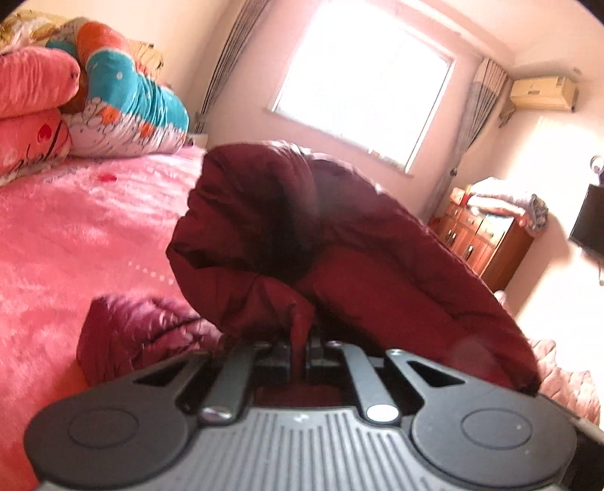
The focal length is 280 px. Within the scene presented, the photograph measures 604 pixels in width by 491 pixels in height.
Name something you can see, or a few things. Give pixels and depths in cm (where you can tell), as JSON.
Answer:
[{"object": "coat", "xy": [340, 242]}, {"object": "bed", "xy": [76, 227], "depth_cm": 39.0}]

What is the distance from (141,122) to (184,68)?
1660mm

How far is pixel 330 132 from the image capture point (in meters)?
2.34

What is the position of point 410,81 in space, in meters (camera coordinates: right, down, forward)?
(1.064, -1.765, 2.156)

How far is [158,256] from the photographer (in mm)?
434

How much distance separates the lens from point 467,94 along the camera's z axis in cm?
205.1

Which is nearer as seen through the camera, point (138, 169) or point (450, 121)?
point (138, 169)

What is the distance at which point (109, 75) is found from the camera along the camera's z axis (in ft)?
1.69

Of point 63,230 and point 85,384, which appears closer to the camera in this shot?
point 85,384

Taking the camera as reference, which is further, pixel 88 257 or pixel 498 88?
pixel 498 88

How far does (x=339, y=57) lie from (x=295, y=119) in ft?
2.56

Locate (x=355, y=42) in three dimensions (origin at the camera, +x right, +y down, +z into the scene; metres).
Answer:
(0.528, -2.092, 2.012)

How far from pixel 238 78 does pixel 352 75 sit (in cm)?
103.6

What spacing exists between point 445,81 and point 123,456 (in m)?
3.08

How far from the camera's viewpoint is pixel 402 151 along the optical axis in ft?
8.05

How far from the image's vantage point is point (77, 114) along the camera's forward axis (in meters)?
0.50

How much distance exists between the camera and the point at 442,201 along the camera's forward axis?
8.053 ft

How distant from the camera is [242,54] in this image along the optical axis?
202.3 centimetres
